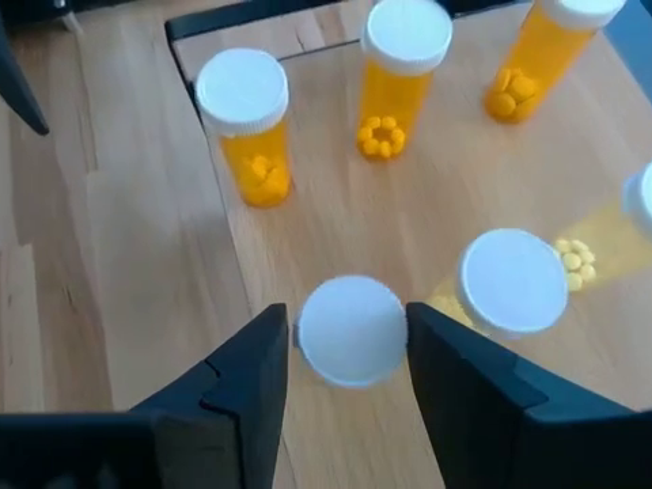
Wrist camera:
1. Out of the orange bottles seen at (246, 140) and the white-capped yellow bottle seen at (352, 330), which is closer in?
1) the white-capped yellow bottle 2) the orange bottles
1) the white-capped yellow bottle
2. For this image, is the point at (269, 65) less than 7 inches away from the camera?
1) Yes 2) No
1) Yes
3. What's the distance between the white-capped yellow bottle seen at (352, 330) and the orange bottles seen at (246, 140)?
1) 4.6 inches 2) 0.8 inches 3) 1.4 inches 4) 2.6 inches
4) 2.6 inches
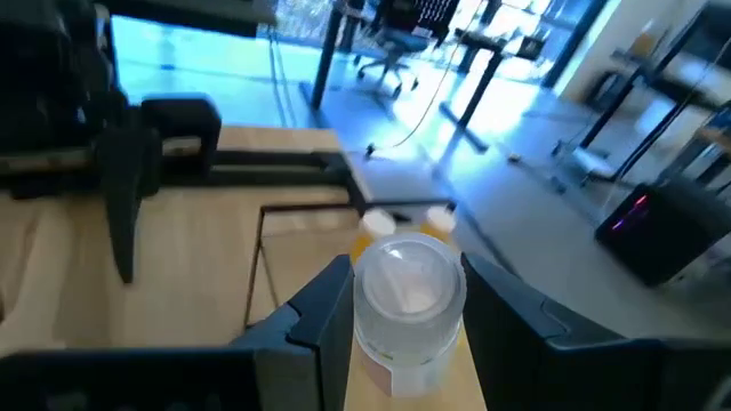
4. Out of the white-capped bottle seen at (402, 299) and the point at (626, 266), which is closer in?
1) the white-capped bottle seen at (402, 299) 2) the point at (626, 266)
1) the white-capped bottle seen at (402, 299)
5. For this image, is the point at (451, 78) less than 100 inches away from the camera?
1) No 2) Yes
1) No
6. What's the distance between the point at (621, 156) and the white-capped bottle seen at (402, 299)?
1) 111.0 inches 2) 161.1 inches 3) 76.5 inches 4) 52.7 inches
2) 161.1 inches
